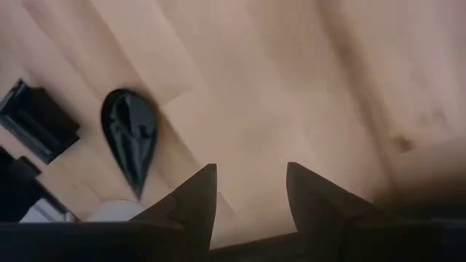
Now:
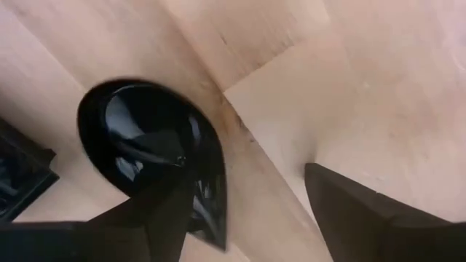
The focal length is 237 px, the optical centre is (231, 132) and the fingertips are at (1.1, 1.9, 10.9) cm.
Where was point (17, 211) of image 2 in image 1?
[56, 154]
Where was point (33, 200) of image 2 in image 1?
[65, 149]
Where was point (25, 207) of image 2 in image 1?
[60, 153]
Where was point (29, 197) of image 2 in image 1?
[64, 147]
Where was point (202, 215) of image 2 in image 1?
[136, 162]
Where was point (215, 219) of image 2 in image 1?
[142, 164]
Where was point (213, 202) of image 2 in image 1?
[145, 153]
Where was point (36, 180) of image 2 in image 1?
[68, 138]
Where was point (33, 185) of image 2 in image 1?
[67, 140]
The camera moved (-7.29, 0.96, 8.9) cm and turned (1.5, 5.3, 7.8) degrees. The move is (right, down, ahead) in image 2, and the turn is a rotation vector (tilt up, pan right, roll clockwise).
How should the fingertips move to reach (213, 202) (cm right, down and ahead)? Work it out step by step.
Match in image 1: (145, 153)
Lens distortion: small
Corrected for the turn = (145, 153) rotated by (-1.5, -5.3, -7.8) degrees = (123, 174)
Parallax in x = 123 − 213 = -90 px
Pixels from centre = 123 − 231 = -108 px
Depth = (focal length × move right − pixels from centre × move ahead) ÷ parallax = (237 × (-7.29) − (-108) × 8.9) ÷ (-90) = (-1727.73 − (-961.2)) ÷ (-90) = -766.53 ÷ (-90) = 8.5 cm
Right of the camera = (x − centre x) × depth ÷ focal length = (213 − 231) × 8.5 ÷ 237 = -0.6 cm
Down from the camera = (y − centre y) × depth ÷ focal length = (202 − 132) × 8.5 ÷ 237 = 2.5 cm
From the fingertips = (right, down, depth) − fingertips = (-0.6, 2.5, 8.5) − (1.1, 1.9, 10.9) = (-1.7, 0.6, -2.4) cm
Between the fingers? yes
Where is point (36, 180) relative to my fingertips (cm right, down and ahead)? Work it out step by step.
Match in image 1: (68, 138)
Lens distortion: small, but the parallax is too slight for a reliable depth
Depth by eye ≈ 9.9 cm
Right of the camera = (x − centre x) × depth ÷ focal length = (36 − 231) × 9.9 ÷ 237 = -8.1 cm
Down from the camera = (y − centre y) × depth ÷ focal length = (180 − 132) × 9.9 ÷ 237 = 2.0 cm
From the fingertips = (right, down, depth) − fingertips = (-8.1, 2.0, 9.9) − (1.1, 1.9, 10.9) = (-9.2, 0.1, -1.0) cm
Between the fingers? no
